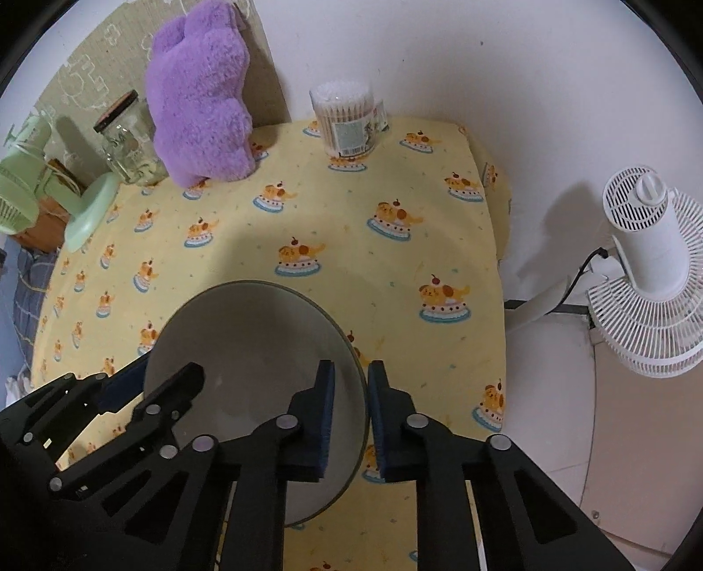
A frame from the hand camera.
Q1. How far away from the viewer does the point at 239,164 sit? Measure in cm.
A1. 23.5 cm.

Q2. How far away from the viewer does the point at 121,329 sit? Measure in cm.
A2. 21.2 cm.

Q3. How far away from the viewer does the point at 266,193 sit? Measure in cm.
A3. 24.1 cm.

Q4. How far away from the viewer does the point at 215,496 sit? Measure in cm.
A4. 5.3 cm.

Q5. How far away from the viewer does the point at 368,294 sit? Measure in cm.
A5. 19.5 cm.

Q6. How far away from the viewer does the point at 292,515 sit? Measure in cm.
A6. 9.1 cm.

